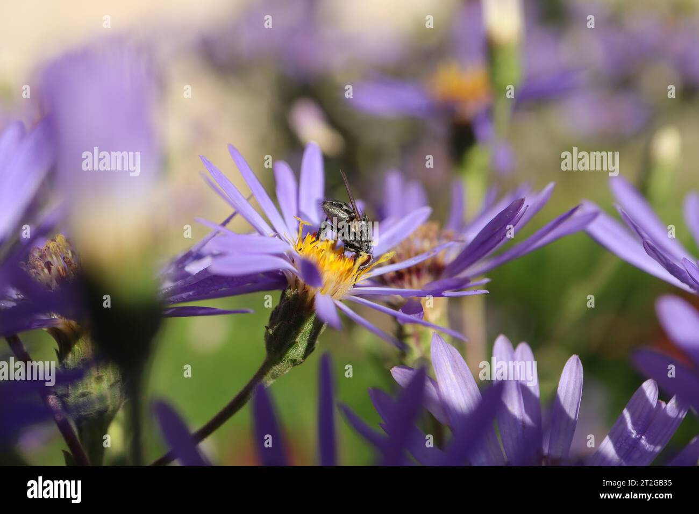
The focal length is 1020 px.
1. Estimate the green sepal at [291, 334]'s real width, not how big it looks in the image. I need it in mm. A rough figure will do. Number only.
5
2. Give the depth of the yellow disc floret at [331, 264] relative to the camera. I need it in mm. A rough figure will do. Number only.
119
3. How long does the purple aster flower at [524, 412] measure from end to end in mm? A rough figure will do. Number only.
30
